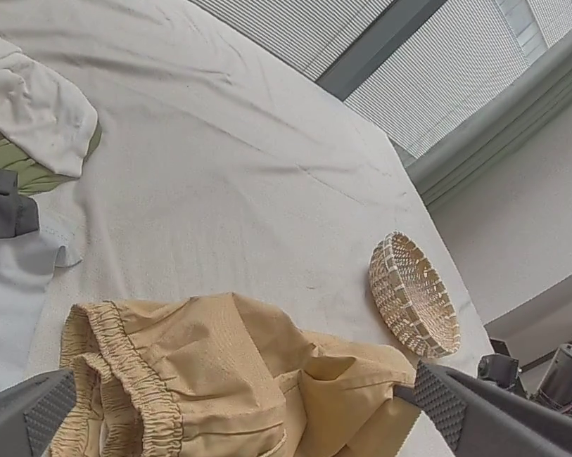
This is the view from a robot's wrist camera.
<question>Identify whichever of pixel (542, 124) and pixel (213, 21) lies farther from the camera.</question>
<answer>Pixel (542, 124)</answer>
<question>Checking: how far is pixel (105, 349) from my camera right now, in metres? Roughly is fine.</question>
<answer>0.29m</answer>
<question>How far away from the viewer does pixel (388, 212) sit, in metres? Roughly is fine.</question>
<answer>1.09m</answer>
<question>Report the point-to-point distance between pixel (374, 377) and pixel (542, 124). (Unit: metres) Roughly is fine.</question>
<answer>2.08m</answer>
